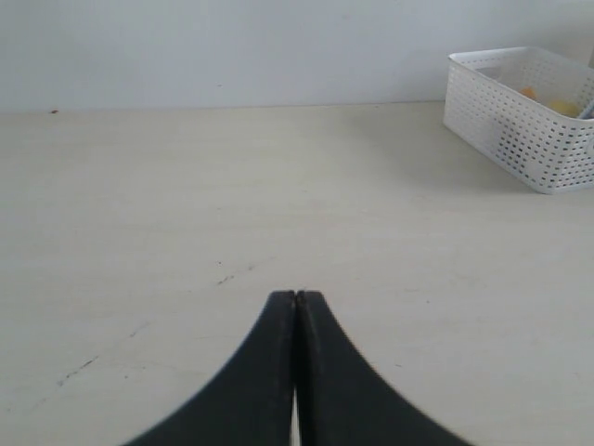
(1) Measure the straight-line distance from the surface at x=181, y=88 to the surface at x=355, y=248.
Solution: ~14.8 inches
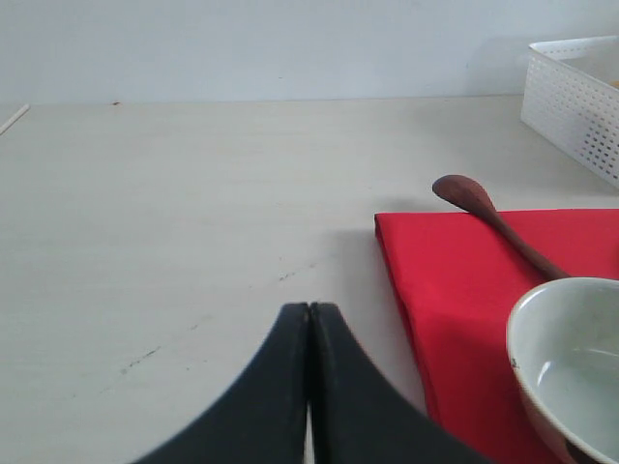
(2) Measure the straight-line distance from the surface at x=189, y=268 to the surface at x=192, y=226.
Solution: ~2.2 inches
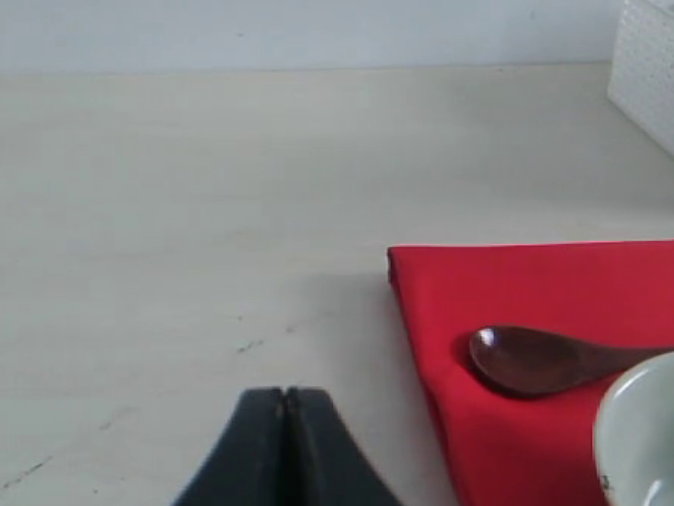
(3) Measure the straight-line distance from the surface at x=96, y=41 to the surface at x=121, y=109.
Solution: ~3.5 inches
